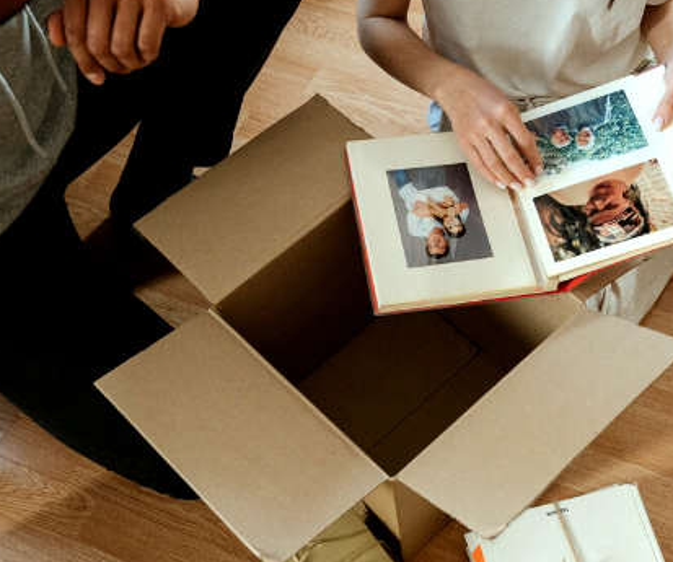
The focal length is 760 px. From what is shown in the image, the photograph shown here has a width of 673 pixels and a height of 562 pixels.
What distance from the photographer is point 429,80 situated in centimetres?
85

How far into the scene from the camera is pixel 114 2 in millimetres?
629

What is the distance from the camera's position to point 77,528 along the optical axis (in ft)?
3.31

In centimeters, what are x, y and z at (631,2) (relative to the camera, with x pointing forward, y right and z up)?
(85, 32, 30)

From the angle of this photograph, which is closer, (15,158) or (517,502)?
(517,502)

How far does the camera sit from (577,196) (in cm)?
74

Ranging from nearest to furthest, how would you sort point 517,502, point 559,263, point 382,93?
point 517,502
point 559,263
point 382,93

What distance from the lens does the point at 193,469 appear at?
604 millimetres

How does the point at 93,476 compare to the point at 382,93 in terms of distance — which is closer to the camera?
the point at 93,476

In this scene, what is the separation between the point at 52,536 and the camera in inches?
39.6

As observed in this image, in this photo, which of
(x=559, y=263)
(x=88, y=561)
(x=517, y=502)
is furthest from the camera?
(x=88, y=561)

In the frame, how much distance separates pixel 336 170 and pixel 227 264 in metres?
0.15

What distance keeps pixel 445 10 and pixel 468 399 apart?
1.52 ft

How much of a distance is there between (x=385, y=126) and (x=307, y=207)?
0.58 meters

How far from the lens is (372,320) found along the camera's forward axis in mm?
1014

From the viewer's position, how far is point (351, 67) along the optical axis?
136 cm

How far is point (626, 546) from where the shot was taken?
2.89 feet

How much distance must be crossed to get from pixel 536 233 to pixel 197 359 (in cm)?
34

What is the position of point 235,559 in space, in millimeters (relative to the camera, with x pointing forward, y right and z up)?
(977, -133, -367)

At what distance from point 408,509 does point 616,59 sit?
602 millimetres

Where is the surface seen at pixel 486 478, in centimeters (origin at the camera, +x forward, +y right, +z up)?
(58, 12, -15)

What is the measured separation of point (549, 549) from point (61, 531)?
0.64 metres
